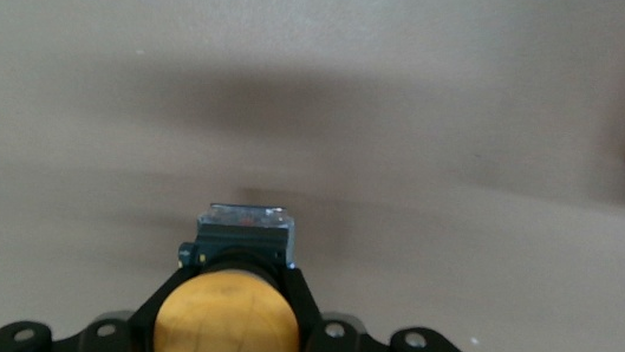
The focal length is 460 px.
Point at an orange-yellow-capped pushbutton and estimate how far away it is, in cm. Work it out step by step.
Pixel: (227, 332)
Endpoints: (154, 340), (298, 340)
Apparent size = 298 - 154 = 144 px
True size ≈ 3.7 cm
Depth = focal length × true size / apparent size = 460 × 3.7 / 144 = 11.8 cm
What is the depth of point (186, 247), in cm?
15.6
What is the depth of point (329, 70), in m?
0.223
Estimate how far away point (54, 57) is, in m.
0.226
